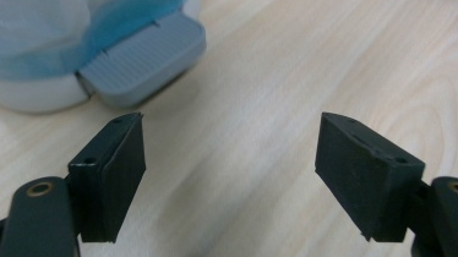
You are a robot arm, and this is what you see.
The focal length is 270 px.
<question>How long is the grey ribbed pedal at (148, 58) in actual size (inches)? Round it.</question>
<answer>3</answer>
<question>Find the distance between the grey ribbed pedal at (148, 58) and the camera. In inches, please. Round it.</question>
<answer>6</answer>
